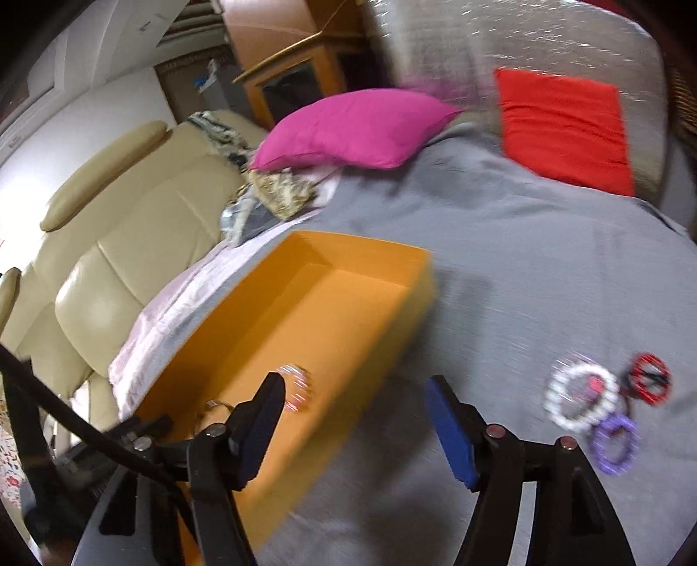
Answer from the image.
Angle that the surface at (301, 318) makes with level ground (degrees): 0
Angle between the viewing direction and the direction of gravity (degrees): 51
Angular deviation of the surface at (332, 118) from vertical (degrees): 66
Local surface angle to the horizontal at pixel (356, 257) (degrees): 88
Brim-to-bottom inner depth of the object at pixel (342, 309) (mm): 55
